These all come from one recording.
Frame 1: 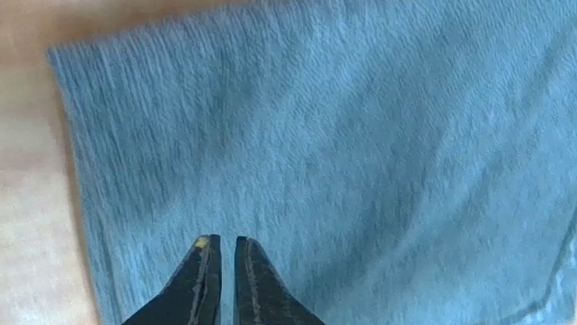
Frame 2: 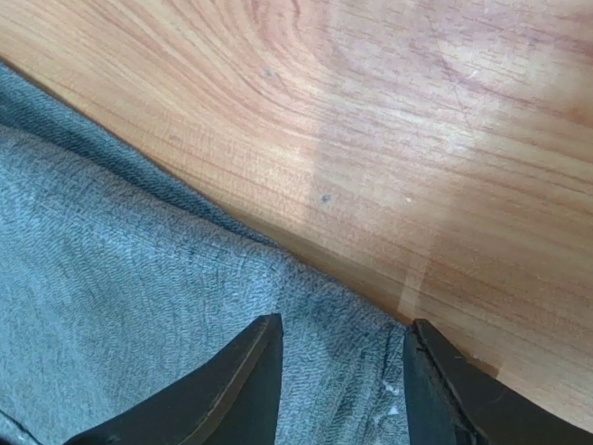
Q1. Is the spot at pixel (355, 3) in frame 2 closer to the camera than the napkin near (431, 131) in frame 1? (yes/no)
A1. Yes.

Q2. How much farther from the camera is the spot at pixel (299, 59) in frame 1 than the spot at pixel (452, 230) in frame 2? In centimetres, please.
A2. 3.8 cm.

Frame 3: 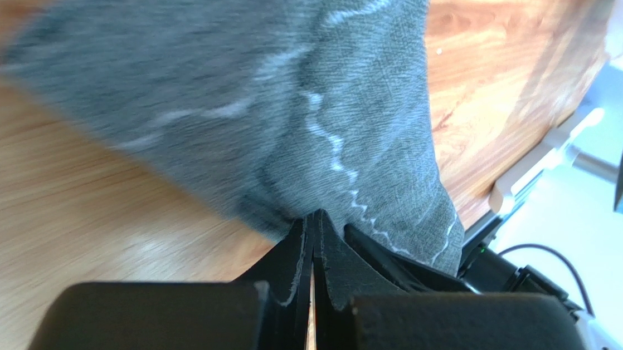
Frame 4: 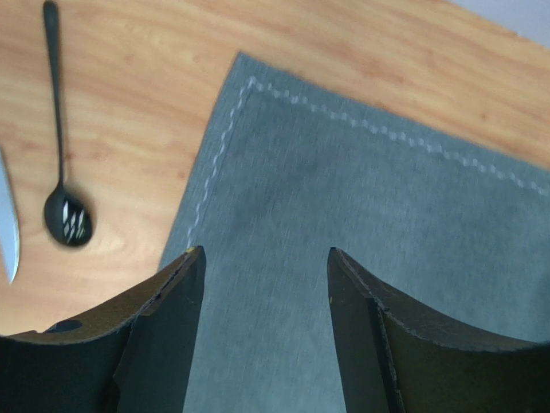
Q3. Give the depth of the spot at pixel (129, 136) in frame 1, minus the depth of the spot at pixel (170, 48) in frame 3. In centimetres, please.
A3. 7.6 cm.

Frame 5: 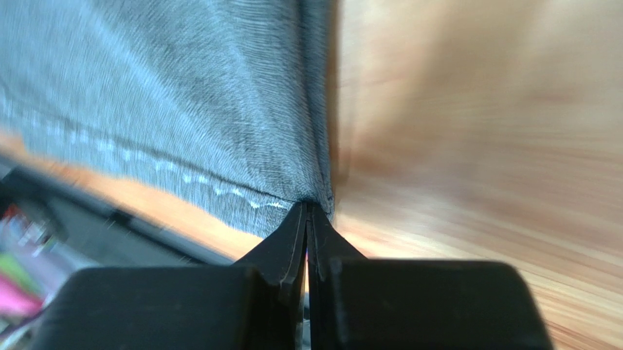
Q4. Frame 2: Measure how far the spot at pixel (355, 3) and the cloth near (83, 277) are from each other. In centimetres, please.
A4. Around 15.0 cm.

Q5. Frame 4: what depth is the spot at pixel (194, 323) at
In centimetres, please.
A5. Around 12.4 cm.

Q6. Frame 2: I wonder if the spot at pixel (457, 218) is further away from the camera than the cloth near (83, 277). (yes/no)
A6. No.

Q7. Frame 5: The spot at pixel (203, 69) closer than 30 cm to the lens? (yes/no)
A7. Yes.

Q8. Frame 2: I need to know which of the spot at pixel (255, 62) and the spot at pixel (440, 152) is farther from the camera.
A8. The spot at pixel (255, 62).

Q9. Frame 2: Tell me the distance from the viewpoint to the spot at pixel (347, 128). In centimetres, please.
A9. Around 14.4 cm.

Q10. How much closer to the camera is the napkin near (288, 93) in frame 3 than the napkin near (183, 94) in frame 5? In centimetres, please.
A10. 3.8 cm.

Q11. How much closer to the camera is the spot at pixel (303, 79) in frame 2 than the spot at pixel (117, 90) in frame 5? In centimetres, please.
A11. 2.7 cm.

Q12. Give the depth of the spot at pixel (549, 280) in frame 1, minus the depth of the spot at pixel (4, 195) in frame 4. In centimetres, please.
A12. 4.9 cm.

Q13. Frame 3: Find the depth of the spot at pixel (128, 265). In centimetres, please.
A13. Around 11.1 cm.

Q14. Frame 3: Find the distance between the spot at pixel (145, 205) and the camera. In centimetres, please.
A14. Around 10.4 cm.

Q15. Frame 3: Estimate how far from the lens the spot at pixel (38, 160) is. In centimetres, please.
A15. Around 7.8 cm.

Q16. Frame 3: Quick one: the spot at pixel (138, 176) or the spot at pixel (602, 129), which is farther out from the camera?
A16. The spot at pixel (602, 129).

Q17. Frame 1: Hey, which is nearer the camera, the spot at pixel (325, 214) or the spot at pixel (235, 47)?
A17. The spot at pixel (235, 47).

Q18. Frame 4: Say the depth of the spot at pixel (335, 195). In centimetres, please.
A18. Around 36.7 cm.

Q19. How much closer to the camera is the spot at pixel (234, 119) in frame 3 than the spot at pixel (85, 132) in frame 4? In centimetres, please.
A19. 21.0 cm.

